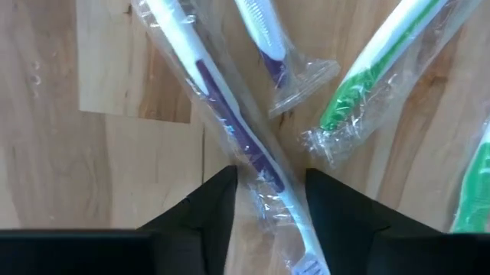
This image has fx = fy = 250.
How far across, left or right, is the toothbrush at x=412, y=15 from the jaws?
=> 45mm right
